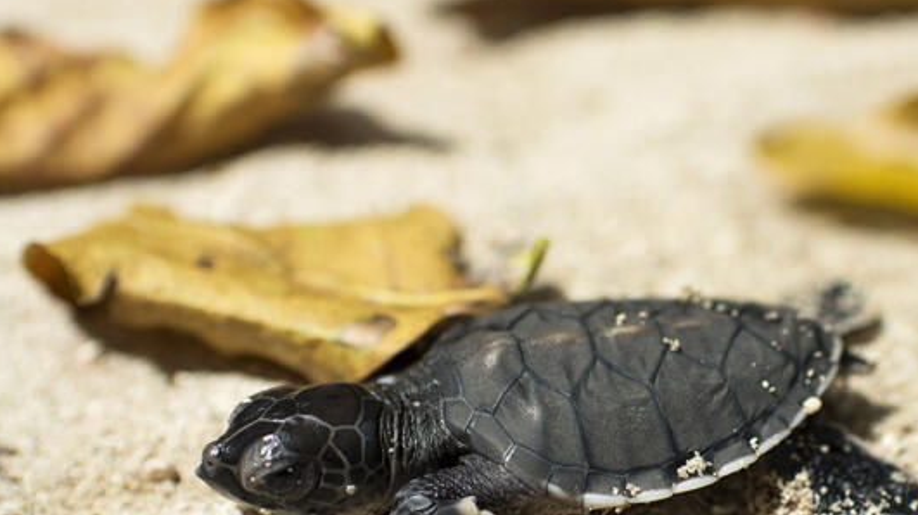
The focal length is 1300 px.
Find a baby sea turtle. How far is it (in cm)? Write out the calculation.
Location: (571, 457)
Edge pixels: (203, 477), (903, 472)
Size in pixels = sqrt((903 - 203)**2 + (477 - 472)**2) = 700 px
Actual size ~ 7.4 cm
Depth = focal length * actual size / size in pixels = 1300 * 7.4 / 700 = 13.7 cm
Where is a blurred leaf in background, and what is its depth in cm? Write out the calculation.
Location: (277, 284)
Edge pixels: (23, 263), (521, 289)
Size in pixels = sqrt((521 - 23)**2 + (289 - 263)**2) = 499 px
Actual size ~ 6.0 cm
Depth = focal length * actual size / size in pixels = 1300 * 6.0 / 499 = 15.6 cm
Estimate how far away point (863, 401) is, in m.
0.16
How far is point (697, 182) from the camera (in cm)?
19.9
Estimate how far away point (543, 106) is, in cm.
22.7
